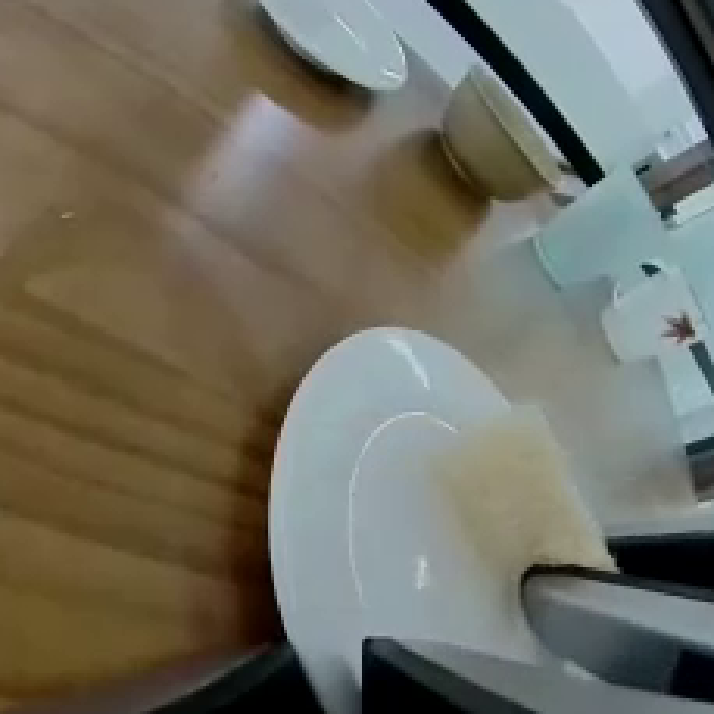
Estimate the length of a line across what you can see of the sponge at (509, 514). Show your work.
Physical span ~ 4.0 cm
Edges: (468, 535), (571, 484)
Apparent span = sqrt((571 - 468)**2 + (535 - 484)**2) = 115 px
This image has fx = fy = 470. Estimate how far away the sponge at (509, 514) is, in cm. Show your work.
Distance from the camera = focal length * physical span / apparent span = 470 * 4.0 / 115 = 16.3 cm
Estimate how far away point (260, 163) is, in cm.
16.5
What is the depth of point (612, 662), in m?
0.121
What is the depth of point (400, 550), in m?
0.140
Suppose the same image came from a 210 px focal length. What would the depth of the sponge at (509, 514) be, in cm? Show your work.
Distance from the camera = focal length * physical span / apparent span = 210 * 4.0 / 115 = 7.3 cm
